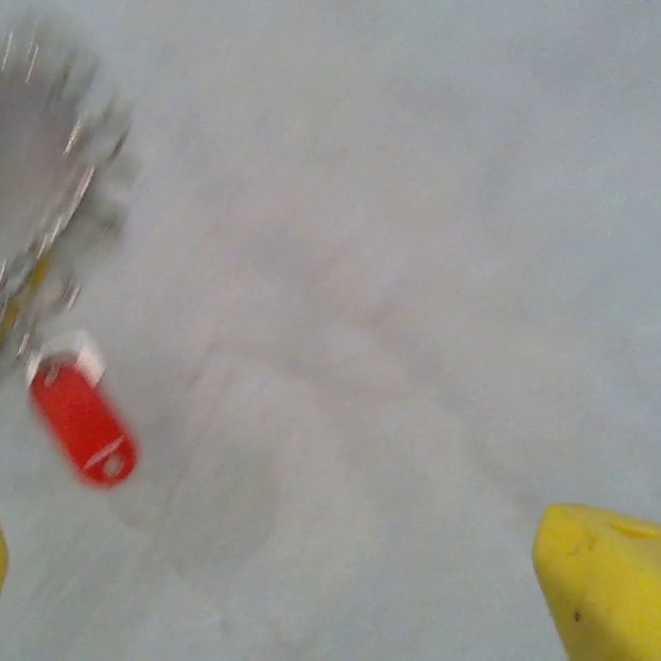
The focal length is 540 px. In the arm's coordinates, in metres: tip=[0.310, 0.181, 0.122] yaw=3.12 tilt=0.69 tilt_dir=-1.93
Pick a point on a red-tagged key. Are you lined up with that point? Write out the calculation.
Red-tagged key: pixel (94, 437)
Where the gripper would land if lowered straight down: (189, 482)
Offset right in the image ~ -0.034 m
Offset up in the image ~ 0.016 m
Image right, in the arm's axes = (cos(yaw), sin(yaw)) = (cos(3.12), sin(3.12)) = (-1.000, 0.022)
Image up, in the arm's axes = (-sin(yaw), cos(yaw)) = (-0.022, -1.000)
Move = offset right * image right + offset up * image up = -0.034 * (-1.000, 0.022) + 0.016 * (-0.022, -1.000) = (0.034, -0.017) m
Target = tip + move = (0.310, 0.181) + (0.034, -0.017) = (0.344, 0.164) m
Length of the move = sqrt(0.034**2 + (-0.017)**2) = 0.038 m
Lined up (within 0.02 m)? 0.038 >= 0.02, so no
